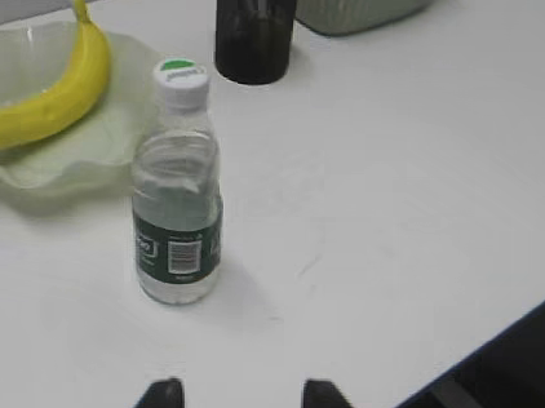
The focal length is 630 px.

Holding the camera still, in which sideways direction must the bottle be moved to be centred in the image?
Right.
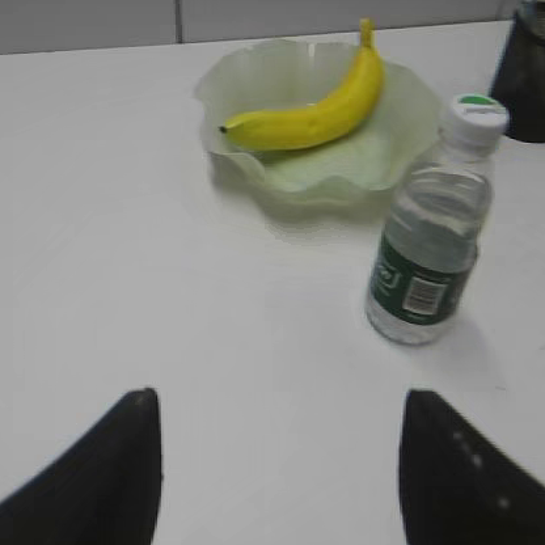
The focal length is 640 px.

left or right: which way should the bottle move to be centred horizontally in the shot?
Left.
